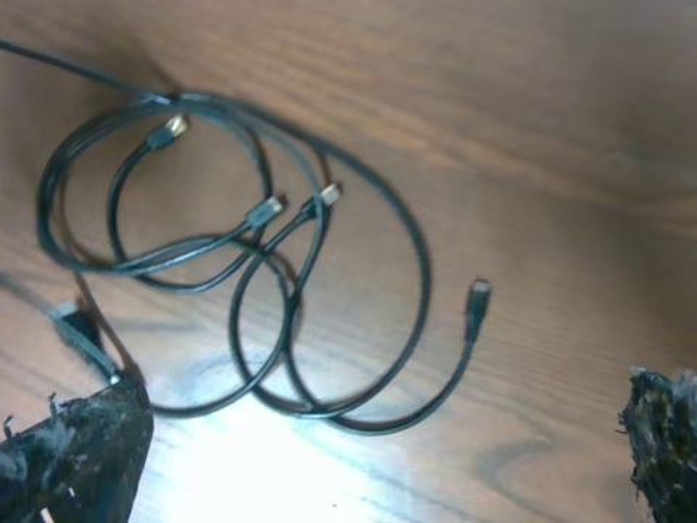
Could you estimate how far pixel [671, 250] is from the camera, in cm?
34.2 centimeters.

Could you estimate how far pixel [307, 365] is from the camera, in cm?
36.1 centimeters.

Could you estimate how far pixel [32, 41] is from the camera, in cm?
42.2 centimeters.

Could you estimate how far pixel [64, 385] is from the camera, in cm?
38.0 centimeters.

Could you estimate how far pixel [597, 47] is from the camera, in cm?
36.9 centimeters.

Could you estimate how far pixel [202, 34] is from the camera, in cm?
40.7 centimeters.

